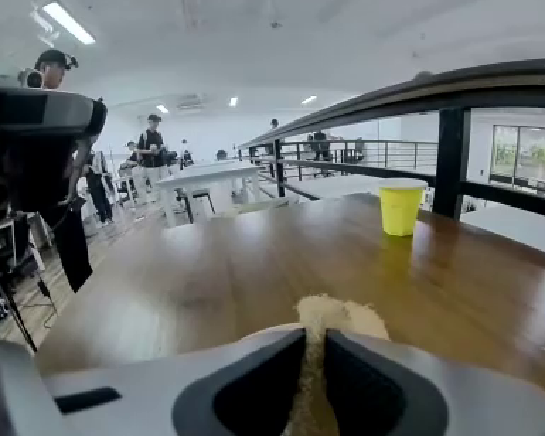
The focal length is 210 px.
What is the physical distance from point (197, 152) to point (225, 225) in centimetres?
506.9

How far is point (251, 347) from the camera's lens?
0.085 m

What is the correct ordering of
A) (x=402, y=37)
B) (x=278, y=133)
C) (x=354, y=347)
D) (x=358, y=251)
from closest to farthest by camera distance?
1. (x=354, y=347)
2. (x=358, y=251)
3. (x=278, y=133)
4. (x=402, y=37)

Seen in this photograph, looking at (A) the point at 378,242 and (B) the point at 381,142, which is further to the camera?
(B) the point at 381,142

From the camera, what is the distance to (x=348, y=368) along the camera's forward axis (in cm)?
7.5

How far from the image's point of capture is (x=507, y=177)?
3.292 metres

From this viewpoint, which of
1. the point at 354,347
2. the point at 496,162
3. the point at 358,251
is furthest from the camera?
the point at 496,162

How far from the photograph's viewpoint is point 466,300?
0.441 feet

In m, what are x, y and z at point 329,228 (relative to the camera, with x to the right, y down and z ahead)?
(0.093, 0.018, 0.343)

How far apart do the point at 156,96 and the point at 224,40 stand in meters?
1.559

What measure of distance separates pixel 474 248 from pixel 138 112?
5837mm

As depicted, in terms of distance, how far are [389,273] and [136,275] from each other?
1.044 ft

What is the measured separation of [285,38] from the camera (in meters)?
3.228

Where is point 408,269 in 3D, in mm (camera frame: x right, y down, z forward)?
(148, 57, 200)

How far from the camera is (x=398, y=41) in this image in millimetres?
3156

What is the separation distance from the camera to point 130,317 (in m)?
0.188

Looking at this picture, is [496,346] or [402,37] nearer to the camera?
[496,346]

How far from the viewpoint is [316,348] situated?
9.8 centimetres

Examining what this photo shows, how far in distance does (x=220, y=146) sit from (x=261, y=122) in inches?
43.05

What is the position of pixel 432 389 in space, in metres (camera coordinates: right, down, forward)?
(0.046, 0.053, 0.041)

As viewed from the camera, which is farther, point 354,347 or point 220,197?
point 220,197

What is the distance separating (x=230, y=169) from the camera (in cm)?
178.2

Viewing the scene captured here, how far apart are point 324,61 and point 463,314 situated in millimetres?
4631
